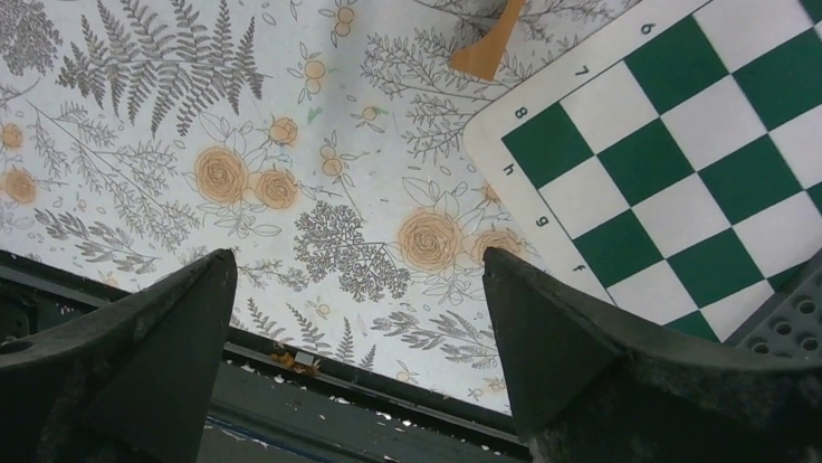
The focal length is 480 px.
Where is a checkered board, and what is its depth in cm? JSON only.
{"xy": [650, 154], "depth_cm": 26.4}
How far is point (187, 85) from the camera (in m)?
0.317
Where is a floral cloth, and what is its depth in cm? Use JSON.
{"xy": [177, 93], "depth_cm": 32.1}
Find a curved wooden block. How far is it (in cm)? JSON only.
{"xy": [486, 60], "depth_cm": 24.8}
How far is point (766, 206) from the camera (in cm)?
25.7
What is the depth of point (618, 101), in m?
0.260
